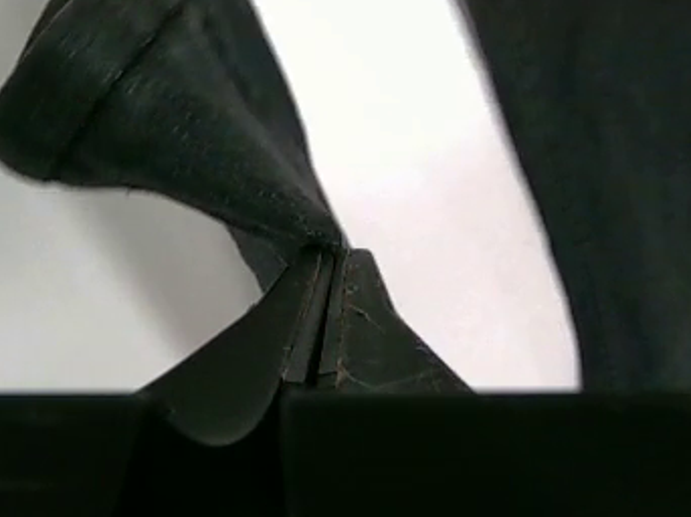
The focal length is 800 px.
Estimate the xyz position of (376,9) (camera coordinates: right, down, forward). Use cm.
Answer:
(1.5, -11.6, 35.9)

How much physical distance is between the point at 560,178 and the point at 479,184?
4.6cm

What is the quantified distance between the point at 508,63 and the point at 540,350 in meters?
0.177

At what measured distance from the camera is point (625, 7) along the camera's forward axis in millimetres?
385

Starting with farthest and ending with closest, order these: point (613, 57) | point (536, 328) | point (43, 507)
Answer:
point (536, 328)
point (613, 57)
point (43, 507)

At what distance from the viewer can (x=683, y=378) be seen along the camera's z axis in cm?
50.8

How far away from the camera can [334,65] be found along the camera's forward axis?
1.202 feet

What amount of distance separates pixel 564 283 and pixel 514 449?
43.5 centimetres

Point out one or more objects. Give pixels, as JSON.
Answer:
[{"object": "pinched cuff", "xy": [138, 97]}]

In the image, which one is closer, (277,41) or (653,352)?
(277,41)

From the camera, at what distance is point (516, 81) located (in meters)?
0.393

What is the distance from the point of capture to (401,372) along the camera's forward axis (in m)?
0.088

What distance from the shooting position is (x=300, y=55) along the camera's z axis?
0.360 m

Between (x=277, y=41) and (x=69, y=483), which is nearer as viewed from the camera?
(x=69, y=483)

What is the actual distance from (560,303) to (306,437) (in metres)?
0.440

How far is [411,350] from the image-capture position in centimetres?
9.5

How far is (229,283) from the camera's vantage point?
40.4 cm

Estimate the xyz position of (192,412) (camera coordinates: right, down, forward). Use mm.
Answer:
(-14, 14, 76)
